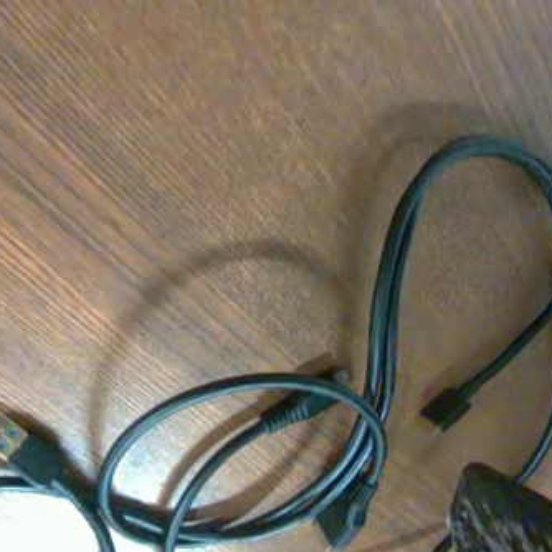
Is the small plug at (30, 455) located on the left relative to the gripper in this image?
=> yep
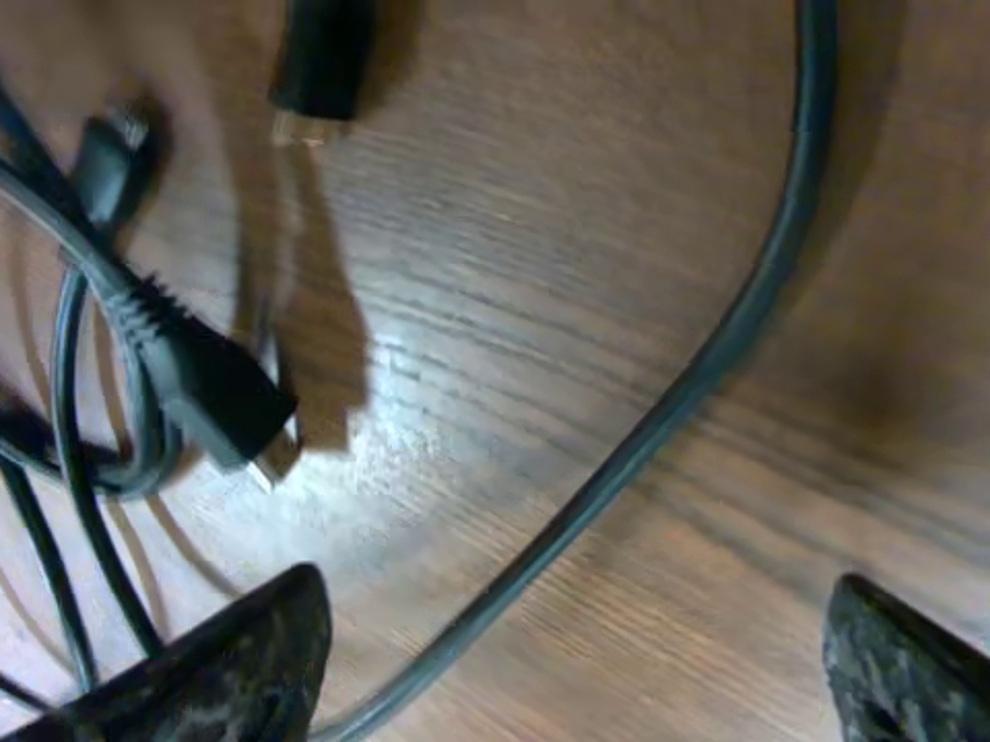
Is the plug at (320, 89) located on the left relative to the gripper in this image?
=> yep
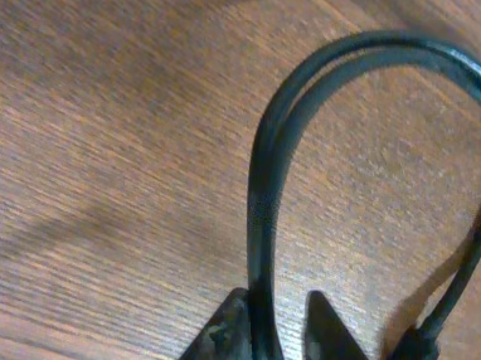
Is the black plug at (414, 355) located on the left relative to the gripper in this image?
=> nope
